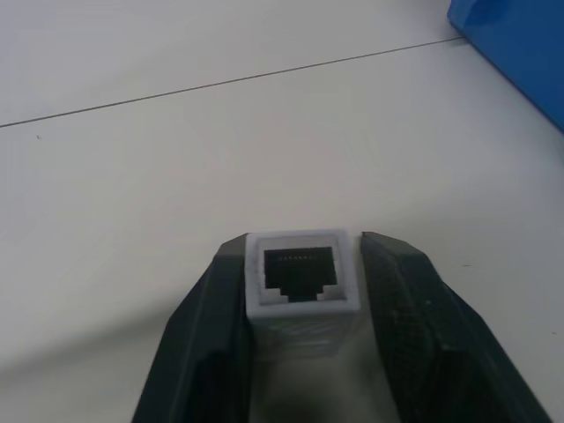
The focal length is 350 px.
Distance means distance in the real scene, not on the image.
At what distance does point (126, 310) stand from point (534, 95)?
0.174m

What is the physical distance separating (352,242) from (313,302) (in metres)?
0.038

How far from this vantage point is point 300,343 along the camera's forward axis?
0.085m

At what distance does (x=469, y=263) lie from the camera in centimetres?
10.1

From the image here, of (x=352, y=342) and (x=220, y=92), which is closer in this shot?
(x=352, y=342)

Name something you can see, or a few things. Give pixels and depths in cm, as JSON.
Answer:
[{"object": "boxy white coupler", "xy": [301, 286], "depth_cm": 7.3}]

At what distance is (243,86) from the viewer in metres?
0.153

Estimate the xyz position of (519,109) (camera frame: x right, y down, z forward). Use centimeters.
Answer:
(10.2, -4.4, 14.7)

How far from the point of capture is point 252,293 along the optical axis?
70 mm

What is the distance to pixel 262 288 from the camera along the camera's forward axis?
2.79 inches

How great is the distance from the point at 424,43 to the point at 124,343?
18.6cm

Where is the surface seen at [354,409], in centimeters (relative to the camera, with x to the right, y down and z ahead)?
(1.7, 4.6, 8.1)

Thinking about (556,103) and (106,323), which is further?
(556,103)

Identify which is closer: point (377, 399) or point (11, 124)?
point (377, 399)

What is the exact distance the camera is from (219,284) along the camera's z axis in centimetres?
7.0

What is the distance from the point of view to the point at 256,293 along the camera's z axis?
7.0cm

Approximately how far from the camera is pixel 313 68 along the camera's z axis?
161 mm

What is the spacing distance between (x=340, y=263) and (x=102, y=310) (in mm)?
69
